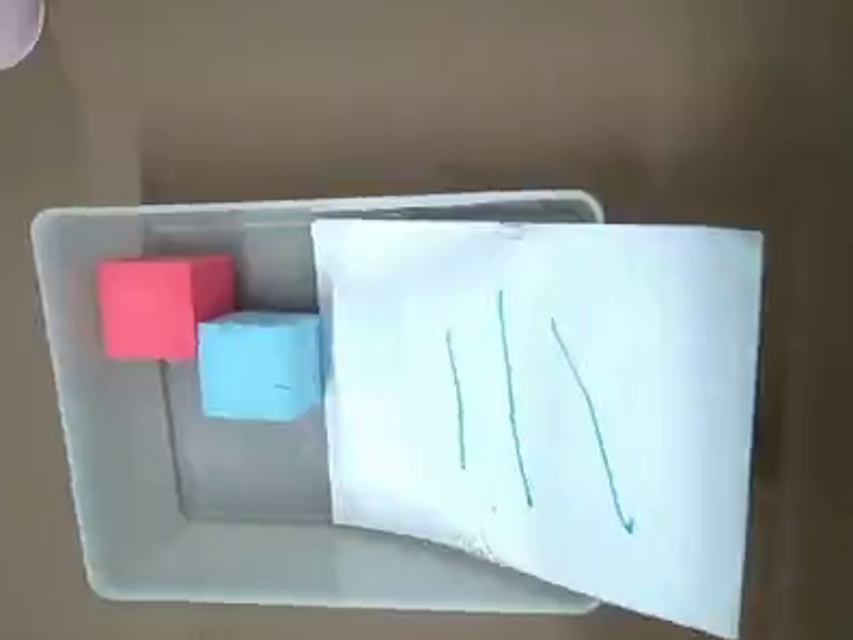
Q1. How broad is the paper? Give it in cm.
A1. ~20.8 centimeters

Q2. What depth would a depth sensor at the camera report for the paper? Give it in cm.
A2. ~48.3 centimeters

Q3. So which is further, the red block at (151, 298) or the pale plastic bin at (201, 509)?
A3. The pale plastic bin

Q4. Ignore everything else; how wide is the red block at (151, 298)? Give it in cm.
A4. ~8.0 centimeters

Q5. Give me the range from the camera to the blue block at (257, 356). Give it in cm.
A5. ~51.5 centimeters

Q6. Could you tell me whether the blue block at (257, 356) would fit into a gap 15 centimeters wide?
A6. Yes

